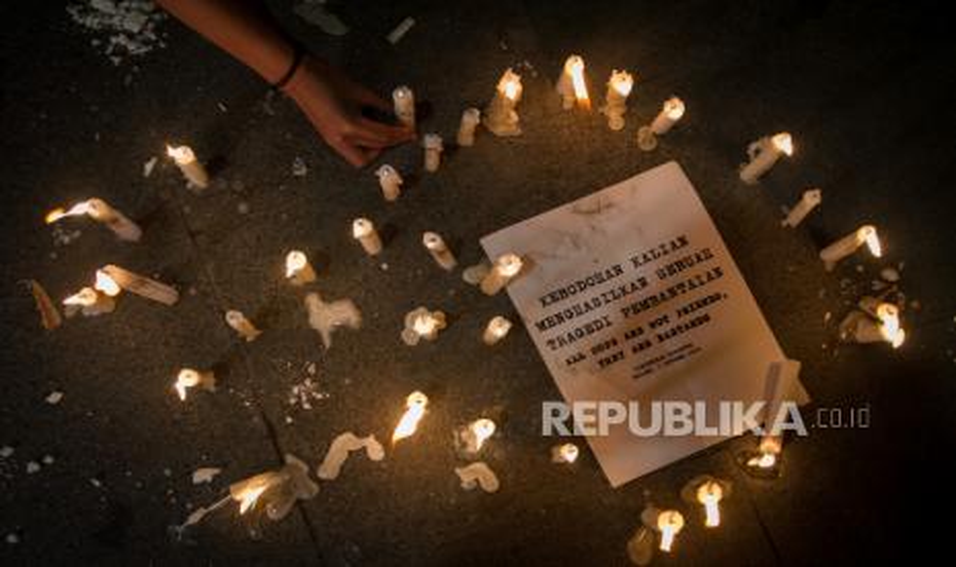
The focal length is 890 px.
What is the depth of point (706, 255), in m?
0.966
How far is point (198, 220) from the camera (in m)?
0.952
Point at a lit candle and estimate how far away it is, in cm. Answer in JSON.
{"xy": [101, 216], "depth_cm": 88.8}
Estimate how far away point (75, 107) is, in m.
0.981
